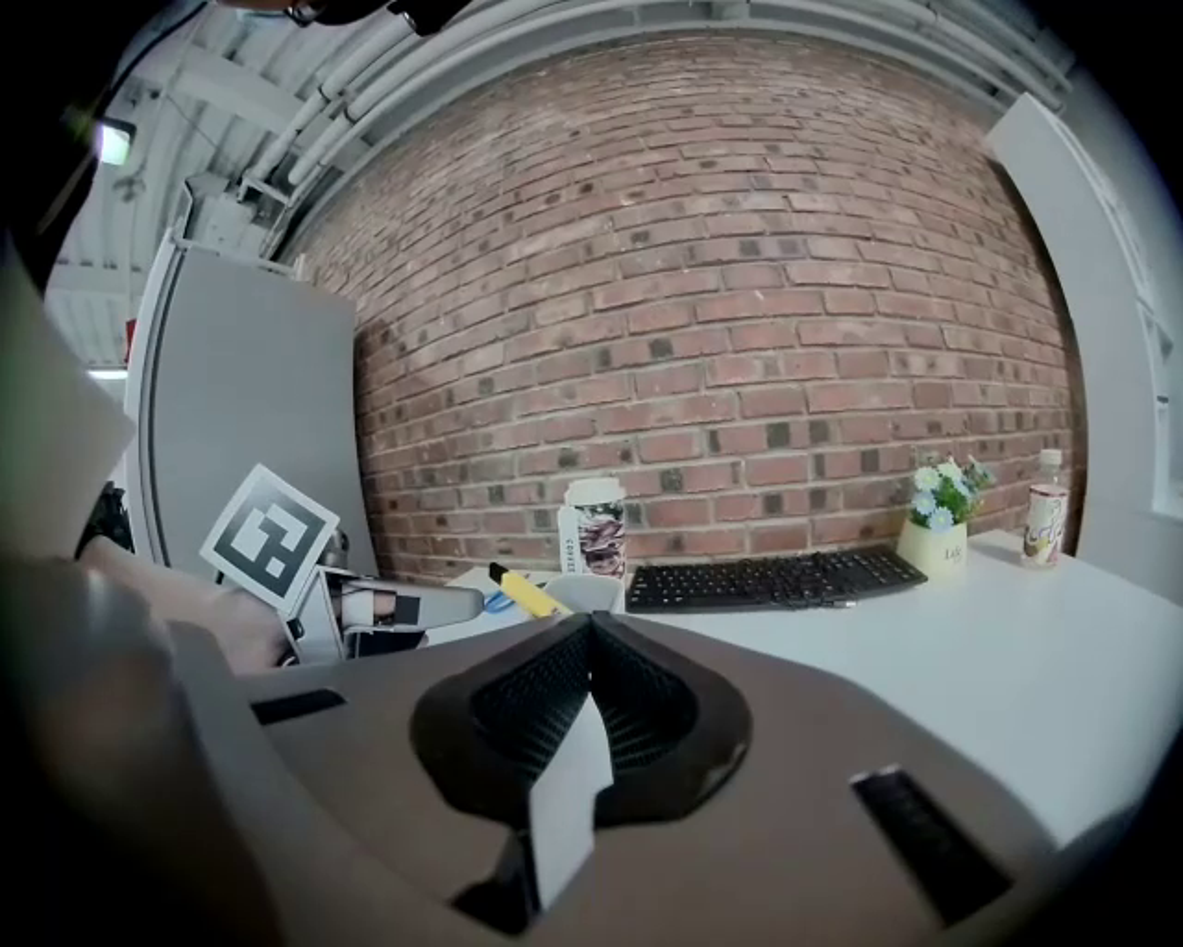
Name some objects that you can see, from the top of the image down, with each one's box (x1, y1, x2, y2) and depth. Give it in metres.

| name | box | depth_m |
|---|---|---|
| black keyboard | [627, 546, 926, 612] | 0.316 |
| yellow marker | [490, 562, 573, 618] | 0.272 |
| white cup | [545, 573, 623, 612] | 0.311 |

